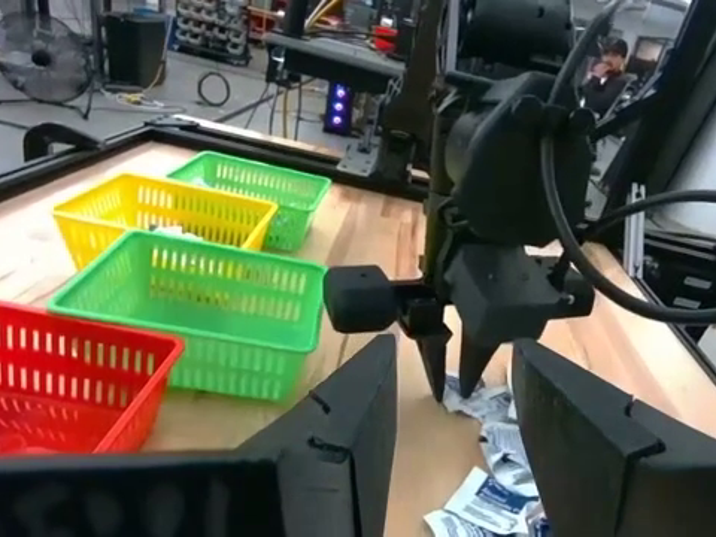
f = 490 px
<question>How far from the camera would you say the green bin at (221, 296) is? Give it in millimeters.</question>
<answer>approx. 396mm</answer>
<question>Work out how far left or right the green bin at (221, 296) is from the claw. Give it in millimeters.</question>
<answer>left: 171mm</answer>
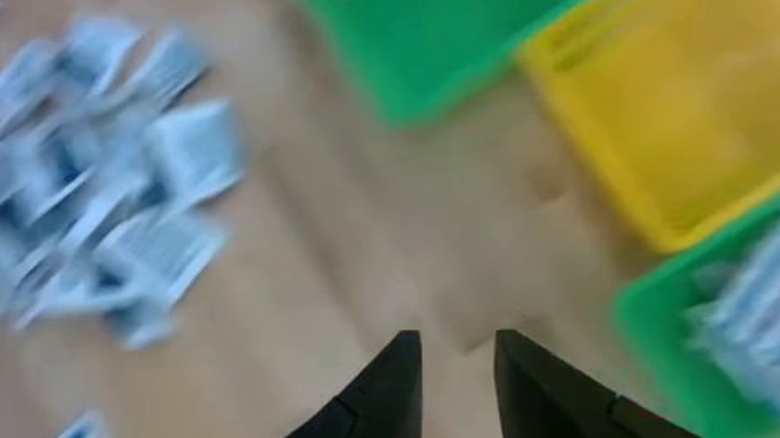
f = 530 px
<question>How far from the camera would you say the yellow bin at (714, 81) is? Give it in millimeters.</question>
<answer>approx. 269mm</answer>
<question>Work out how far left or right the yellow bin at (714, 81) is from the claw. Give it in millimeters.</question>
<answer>right: 141mm</answer>
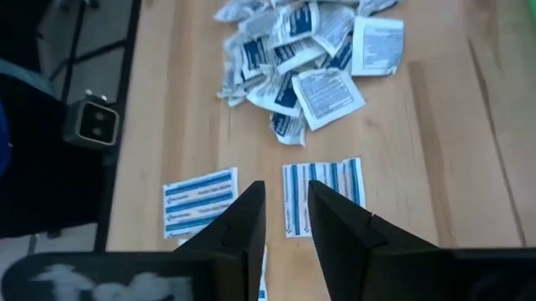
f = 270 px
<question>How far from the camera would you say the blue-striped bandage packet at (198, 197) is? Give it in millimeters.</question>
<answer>approx. 267mm</answer>
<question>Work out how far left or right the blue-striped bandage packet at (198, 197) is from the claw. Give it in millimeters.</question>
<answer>left: 78mm</answer>
